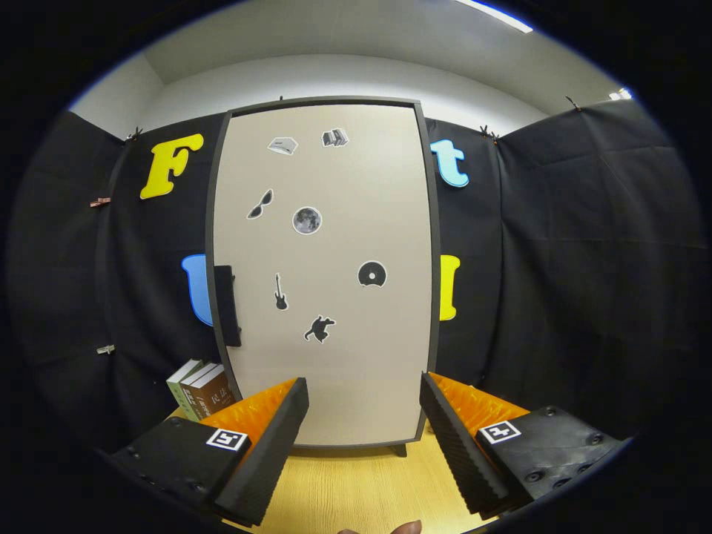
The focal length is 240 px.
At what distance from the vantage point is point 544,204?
35.67 inches

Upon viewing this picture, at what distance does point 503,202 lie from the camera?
1233 mm

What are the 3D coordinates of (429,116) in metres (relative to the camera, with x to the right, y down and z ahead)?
(0.467, -1.139, 1.252)

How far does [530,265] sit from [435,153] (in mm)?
869

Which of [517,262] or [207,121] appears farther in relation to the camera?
[517,262]

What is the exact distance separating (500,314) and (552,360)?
0.486 m

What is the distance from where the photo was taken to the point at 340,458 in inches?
16.93

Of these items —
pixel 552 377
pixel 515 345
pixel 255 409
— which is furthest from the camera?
pixel 515 345

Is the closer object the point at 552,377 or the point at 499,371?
the point at 552,377

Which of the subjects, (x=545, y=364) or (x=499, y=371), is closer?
(x=545, y=364)

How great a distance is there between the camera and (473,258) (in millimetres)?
1229

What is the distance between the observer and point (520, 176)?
1.074 meters

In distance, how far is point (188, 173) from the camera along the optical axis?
30.06 inches

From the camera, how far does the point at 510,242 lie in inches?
46.25

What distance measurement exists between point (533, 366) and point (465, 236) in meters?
0.867

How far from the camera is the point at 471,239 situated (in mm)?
1227

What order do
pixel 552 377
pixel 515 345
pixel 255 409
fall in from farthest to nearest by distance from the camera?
pixel 515 345, pixel 552 377, pixel 255 409

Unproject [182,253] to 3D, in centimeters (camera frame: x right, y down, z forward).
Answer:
(-68.3, -7.0, 77.9)

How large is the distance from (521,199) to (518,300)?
2.092ft

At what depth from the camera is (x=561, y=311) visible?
0.762 m

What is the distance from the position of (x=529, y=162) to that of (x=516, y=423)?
58.34 inches

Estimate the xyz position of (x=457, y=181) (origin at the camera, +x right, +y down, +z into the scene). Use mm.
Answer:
(566, -558, 1204)

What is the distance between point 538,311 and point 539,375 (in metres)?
0.362
